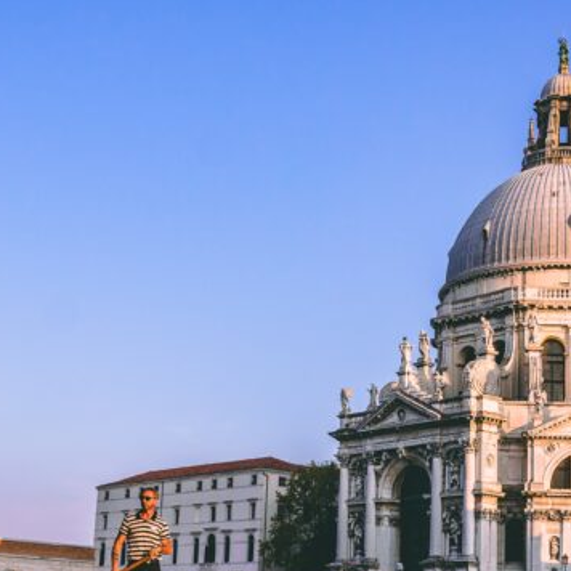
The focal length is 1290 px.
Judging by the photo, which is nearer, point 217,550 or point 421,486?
point 421,486

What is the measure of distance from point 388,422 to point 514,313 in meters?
7.91

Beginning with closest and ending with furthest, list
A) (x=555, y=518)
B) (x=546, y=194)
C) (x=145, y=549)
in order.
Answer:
(x=145, y=549) → (x=555, y=518) → (x=546, y=194)

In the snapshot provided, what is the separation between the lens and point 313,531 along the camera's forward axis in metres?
65.0

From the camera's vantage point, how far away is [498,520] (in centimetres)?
5496

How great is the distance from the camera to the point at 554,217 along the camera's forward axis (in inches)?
2451

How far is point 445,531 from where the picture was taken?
55200 millimetres

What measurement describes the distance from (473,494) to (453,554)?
106 inches

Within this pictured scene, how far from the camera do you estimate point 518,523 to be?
54910mm

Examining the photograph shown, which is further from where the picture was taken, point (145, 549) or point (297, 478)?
point (297, 478)

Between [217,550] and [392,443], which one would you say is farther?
[217,550]

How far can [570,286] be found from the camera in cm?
6046

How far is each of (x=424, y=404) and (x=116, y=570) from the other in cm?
4209

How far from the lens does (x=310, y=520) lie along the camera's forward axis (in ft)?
215

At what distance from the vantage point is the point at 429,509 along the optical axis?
57335 millimetres

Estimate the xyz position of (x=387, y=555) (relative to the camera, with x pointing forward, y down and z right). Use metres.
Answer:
(58.01, 12.29, 4.63)

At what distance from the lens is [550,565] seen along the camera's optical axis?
175ft

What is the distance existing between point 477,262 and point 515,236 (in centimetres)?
242

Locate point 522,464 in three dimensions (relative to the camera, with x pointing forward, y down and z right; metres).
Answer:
(55.93, 7.83, 10.36)

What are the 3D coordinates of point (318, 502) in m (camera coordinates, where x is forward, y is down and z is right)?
(65.63, 11.15, 1.69)

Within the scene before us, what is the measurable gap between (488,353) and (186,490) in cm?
2411

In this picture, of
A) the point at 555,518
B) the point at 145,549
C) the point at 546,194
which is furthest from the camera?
the point at 546,194

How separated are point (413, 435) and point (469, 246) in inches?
460
